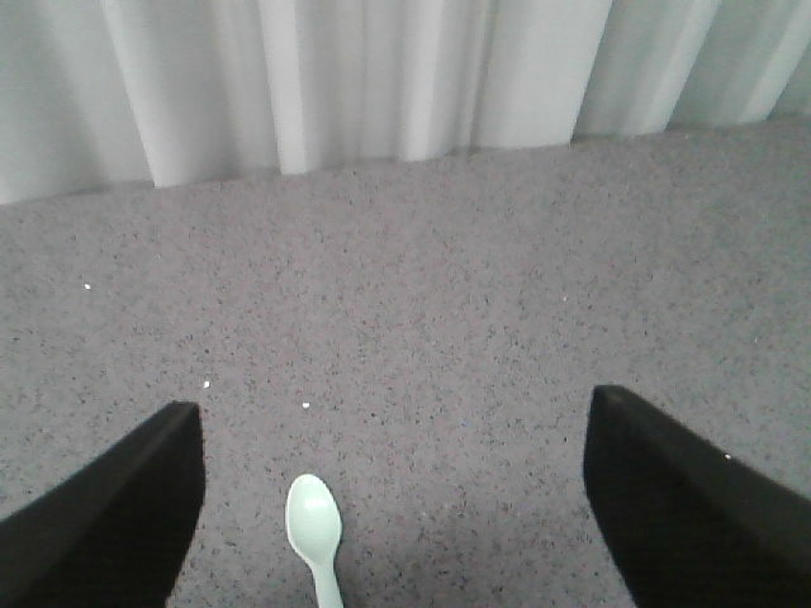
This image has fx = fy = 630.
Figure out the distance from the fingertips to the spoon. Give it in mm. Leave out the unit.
302
